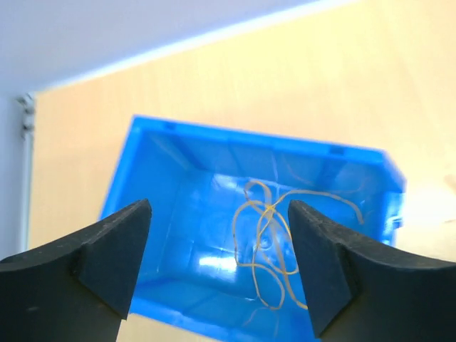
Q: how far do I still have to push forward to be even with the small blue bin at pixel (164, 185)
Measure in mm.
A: About 91 millimetres along the axis.
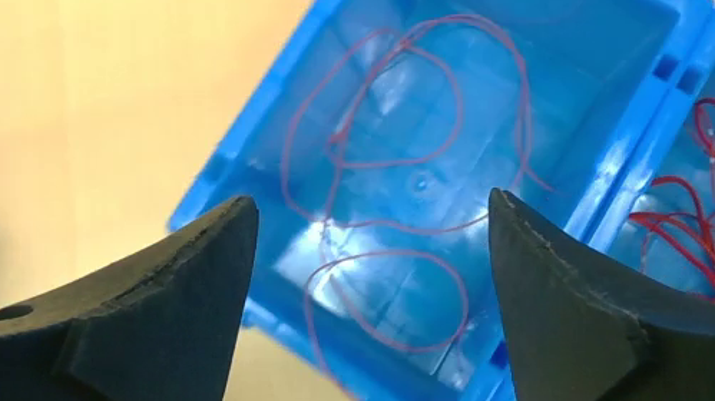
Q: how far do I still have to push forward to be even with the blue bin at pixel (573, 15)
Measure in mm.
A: About 158 millimetres along the axis.
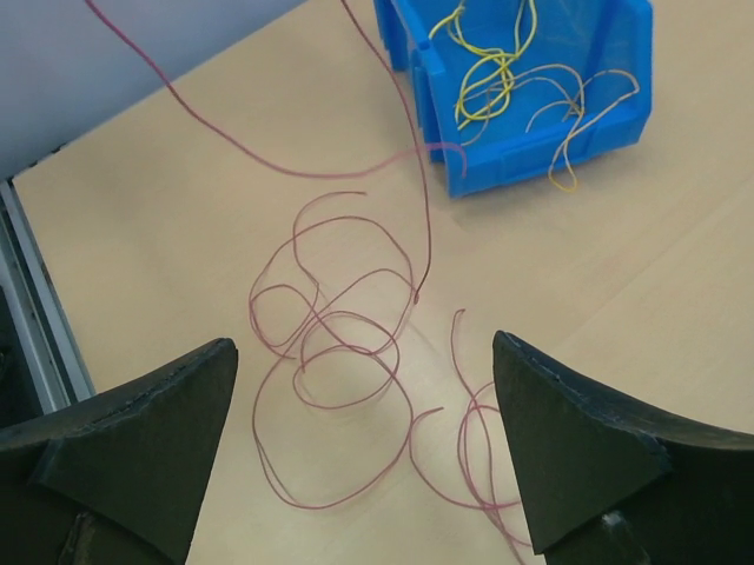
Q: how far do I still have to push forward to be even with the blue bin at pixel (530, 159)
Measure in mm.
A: About 211 millimetres along the axis.
